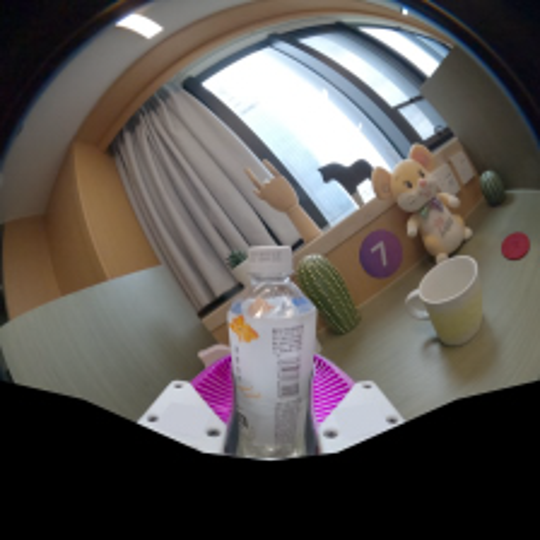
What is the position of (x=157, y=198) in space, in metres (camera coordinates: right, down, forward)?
(-0.518, -0.323, 0.832)

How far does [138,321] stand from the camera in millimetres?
379

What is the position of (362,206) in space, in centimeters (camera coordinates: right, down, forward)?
(21.4, -14.6, 44.2)

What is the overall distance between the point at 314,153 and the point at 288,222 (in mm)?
530

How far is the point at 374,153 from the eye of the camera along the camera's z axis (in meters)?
0.963

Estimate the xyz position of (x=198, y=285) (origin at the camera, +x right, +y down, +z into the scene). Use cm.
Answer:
(-28.1, 6.4, 79.2)

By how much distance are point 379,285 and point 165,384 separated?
537 mm

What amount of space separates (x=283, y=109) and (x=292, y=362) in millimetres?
1328

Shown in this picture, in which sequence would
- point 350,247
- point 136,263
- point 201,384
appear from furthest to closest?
point 136,263, point 350,247, point 201,384

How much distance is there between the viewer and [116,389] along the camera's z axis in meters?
0.236

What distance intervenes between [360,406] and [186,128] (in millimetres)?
1166

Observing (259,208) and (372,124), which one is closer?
(259,208)

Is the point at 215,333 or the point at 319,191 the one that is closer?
the point at 215,333

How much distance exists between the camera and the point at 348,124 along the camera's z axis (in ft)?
3.133

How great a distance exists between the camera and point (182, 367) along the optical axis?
0.411 m

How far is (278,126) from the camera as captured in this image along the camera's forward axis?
1.002 metres

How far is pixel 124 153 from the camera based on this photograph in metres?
0.891

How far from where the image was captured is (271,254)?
0.113 meters

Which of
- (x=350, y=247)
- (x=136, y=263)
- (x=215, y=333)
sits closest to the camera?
(x=350, y=247)

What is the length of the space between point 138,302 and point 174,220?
47.1cm

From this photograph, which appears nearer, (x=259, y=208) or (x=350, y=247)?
(x=350, y=247)

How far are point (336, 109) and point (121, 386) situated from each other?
1.509m

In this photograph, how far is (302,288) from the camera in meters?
0.430
